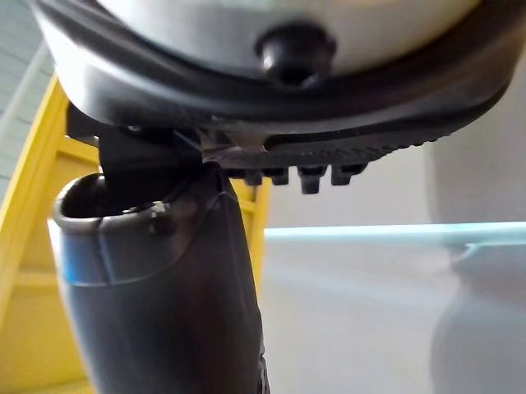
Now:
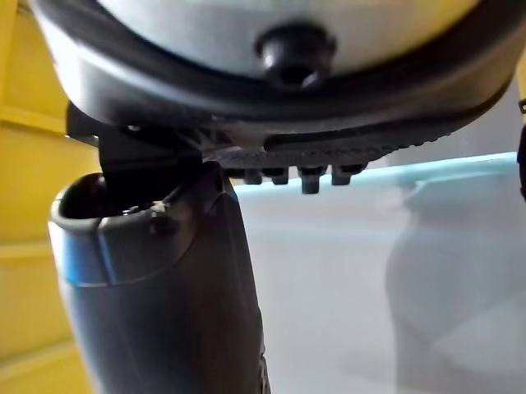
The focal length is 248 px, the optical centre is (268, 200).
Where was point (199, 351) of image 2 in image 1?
on the gripper
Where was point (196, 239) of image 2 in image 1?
on the gripper
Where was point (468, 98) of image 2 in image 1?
on the gripper
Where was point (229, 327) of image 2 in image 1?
on the gripper
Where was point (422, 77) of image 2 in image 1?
on the gripper
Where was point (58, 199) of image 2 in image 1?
on the gripper
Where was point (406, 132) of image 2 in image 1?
on the gripper
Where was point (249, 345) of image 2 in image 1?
on the gripper
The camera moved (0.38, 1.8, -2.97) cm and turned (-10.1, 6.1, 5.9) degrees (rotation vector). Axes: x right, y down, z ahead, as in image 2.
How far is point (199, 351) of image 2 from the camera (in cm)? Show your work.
In image 1: it moves with the camera, so can't triangulate
Estimated depth: about 6.6 cm
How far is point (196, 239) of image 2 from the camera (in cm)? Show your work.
In image 1: it moves with the camera, so can't triangulate
Estimated depth: about 6.4 cm
